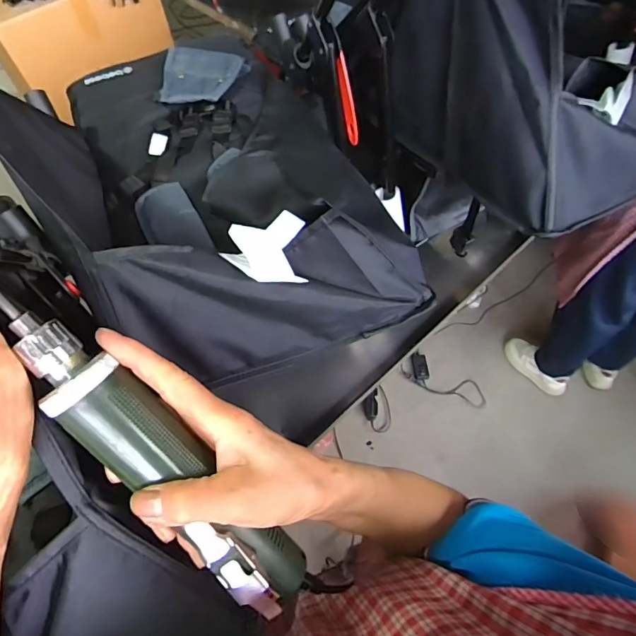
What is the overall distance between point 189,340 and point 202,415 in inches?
7.23

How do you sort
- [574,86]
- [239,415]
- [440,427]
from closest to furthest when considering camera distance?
1. [239,415]
2. [574,86]
3. [440,427]

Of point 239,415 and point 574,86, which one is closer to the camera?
point 239,415

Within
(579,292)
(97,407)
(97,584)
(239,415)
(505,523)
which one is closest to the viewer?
(97,407)

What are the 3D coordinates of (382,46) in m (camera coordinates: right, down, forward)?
(0.082, -0.344, 0.544)

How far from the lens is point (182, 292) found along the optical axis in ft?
1.270

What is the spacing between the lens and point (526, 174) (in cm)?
48.4

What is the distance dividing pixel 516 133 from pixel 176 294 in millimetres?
399

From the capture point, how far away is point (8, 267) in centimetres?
35.0

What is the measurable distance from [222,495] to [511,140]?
1.541 feet

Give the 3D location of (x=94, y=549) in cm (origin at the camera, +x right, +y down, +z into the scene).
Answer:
(-13.9, 14.4, 26.6)

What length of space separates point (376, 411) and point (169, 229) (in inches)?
47.04

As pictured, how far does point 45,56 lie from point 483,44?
6.281ft

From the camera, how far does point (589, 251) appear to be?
1.150 meters

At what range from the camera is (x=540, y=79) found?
0.430 meters

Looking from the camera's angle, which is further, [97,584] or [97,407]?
[97,584]

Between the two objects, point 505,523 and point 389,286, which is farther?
point 389,286

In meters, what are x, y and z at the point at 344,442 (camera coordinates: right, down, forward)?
(0.095, 0.445, 1.540)

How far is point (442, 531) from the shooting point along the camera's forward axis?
14.46 inches

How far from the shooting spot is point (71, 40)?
169.0 centimetres

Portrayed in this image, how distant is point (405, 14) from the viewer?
51.4 cm

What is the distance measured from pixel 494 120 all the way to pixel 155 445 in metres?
0.479

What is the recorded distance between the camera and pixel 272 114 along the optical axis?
0.688m
